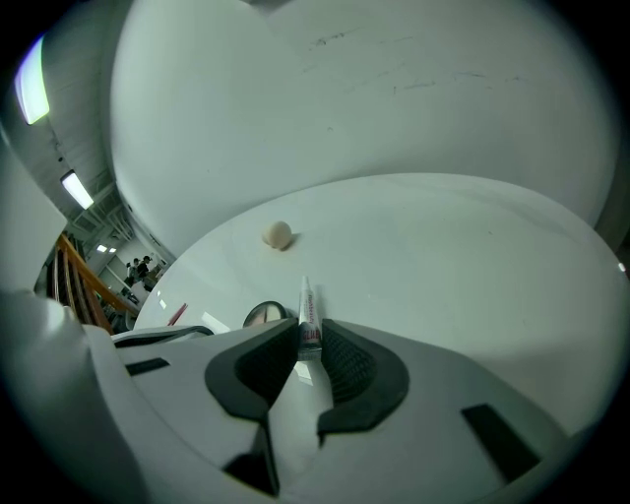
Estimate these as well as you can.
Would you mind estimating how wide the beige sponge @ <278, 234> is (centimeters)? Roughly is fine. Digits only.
4
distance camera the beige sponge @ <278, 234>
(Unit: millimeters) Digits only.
212
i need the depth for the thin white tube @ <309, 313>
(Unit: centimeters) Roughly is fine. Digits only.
11
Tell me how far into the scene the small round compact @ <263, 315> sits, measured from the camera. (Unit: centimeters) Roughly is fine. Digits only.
13
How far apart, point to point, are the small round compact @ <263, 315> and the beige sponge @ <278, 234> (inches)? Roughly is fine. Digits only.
5
